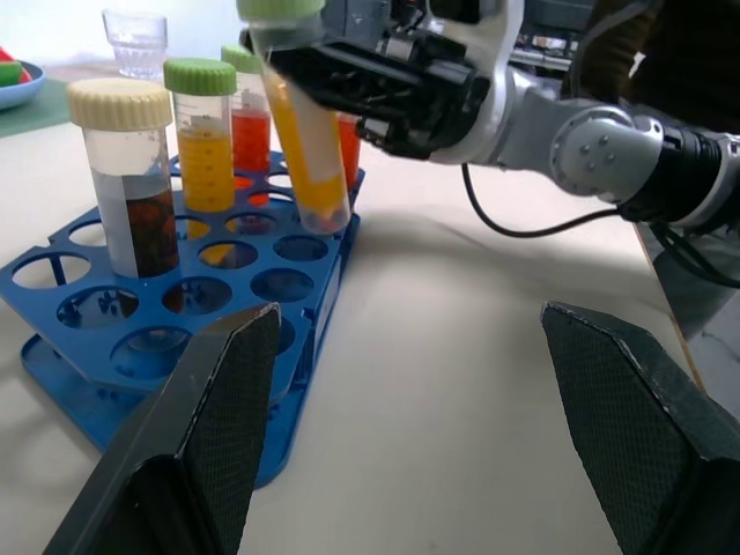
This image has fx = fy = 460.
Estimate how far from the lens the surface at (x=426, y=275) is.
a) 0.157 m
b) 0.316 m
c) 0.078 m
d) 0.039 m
b)
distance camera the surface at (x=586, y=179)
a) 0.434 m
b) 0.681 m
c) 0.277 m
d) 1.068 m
c)
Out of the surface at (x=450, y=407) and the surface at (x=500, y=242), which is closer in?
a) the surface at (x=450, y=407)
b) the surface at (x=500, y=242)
a)
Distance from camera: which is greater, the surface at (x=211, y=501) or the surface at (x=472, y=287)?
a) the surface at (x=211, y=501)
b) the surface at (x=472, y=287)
b)
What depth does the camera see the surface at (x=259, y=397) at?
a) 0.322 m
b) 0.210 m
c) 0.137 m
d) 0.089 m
d)
